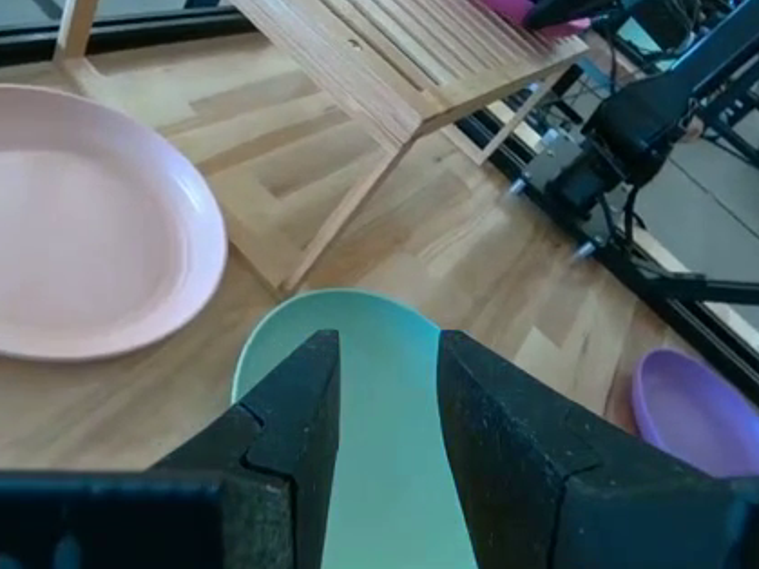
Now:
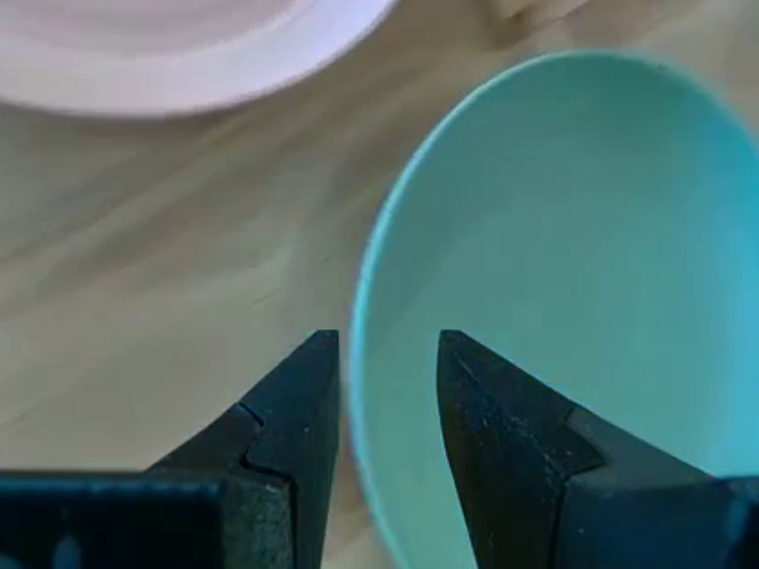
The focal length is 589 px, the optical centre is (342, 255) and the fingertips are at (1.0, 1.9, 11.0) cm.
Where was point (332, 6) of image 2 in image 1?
[185, 296]
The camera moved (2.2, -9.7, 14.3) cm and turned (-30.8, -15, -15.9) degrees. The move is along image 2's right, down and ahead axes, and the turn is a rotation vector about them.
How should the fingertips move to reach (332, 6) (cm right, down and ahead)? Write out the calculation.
In image 1: (185, 296)
Lens distortion: small
Corrected for the turn = (185, 296) rotated by (30.8, 15, 15.9) degrees = (377, -65)
Parallax in y = -65 - 6 = -71 px
Pixels from centre = -65 - 255 = -320 px
Depth = (focal length · move down - pixels from centre · move ahead) / parallax = (589 · (-9.7) - (-320) · 14.3) / (-71) = (-5713.3 - (-4576)) / (-71) = -1137.3 / (-71) = 16.0 cm
Right of the camera = (x - centre x) · depth / focal length = (332 - 342) · 16.0 / 589 = -0.3 cm
Down from the camera = (y - centre y) · depth / focal length = (6 - 255) · 16.0 / 589 = -6.8 cm
From the fingertips = (right, down, depth) - fingertips = (-0.3, -6.8, 16.0) - (1.0, 1.9, 11.0) = (-1.3, -8.7, 5.0) cm
Between the fingers? no
